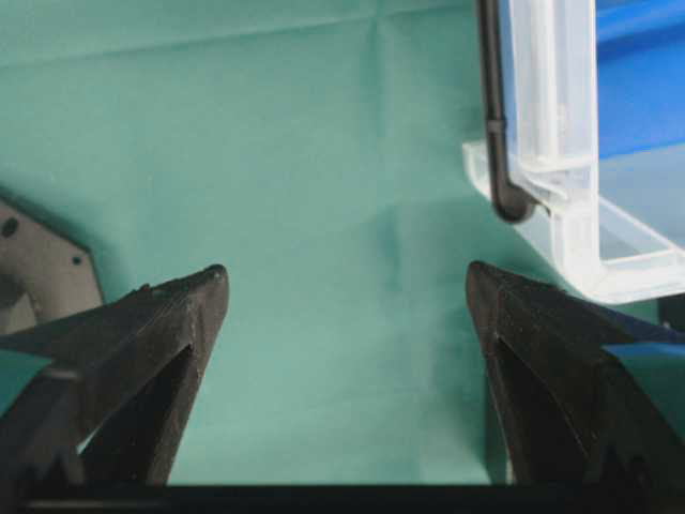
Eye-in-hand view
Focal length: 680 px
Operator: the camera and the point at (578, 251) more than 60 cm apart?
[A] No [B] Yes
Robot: [A] No
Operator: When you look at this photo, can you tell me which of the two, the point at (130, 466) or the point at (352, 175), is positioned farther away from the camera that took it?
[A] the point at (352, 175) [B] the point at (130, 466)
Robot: [A] the point at (352, 175)
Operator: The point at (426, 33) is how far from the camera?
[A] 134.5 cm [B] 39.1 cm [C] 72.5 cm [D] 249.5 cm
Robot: [B] 39.1 cm
